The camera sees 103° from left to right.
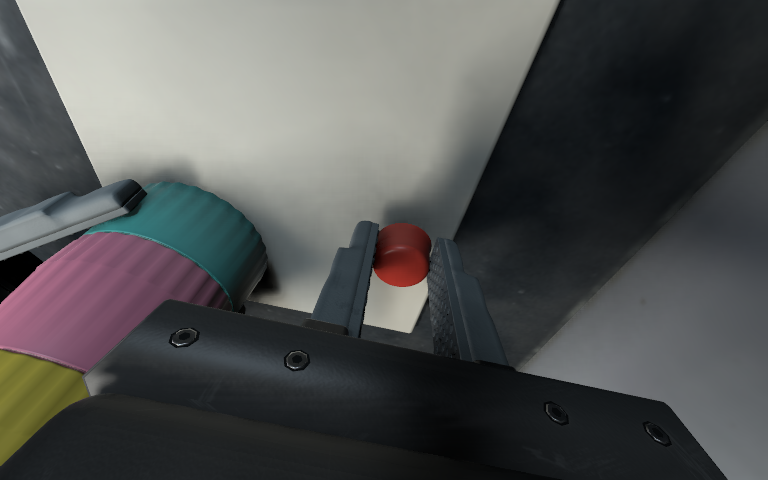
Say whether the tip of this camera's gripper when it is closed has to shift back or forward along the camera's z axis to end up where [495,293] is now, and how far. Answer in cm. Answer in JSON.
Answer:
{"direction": "forward", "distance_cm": 5.2}

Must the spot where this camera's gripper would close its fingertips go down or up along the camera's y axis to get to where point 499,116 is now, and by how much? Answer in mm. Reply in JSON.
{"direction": "up", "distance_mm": 54}

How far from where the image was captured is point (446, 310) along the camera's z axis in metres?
0.104

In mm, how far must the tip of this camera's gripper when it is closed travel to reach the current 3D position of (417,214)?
21

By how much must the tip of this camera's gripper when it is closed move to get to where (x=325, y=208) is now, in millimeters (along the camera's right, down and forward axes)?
(-41, -21, 13)

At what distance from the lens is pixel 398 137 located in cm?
13.6

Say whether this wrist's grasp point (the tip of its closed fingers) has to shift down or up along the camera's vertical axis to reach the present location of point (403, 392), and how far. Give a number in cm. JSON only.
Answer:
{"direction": "down", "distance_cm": 2.4}

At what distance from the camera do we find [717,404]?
0.121 meters

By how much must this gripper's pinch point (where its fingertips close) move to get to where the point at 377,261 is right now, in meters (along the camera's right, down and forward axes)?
(-0.013, 0.006, -0.011)

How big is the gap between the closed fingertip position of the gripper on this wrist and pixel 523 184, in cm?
6.7

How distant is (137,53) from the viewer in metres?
0.126

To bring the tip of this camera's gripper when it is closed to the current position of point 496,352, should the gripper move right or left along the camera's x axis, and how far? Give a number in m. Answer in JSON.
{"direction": "right", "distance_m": 0.022}

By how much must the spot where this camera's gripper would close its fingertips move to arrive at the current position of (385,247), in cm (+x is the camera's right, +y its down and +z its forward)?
(-0.9, 0.0, -1.4)

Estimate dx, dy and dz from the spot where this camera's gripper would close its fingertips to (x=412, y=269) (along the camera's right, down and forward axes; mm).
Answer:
(3, 10, -11)

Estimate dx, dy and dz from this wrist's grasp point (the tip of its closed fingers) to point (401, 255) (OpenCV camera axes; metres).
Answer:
(-0.002, 0.003, -0.015)

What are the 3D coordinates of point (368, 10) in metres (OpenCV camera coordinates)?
(-0.005, -0.081, 0.109)

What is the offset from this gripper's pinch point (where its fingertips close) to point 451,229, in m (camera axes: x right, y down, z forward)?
(0.027, -0.009, 0.013)

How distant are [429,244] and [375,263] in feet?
0.094

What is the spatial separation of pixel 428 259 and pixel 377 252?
0.077ft

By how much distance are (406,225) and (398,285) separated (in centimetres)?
2.9
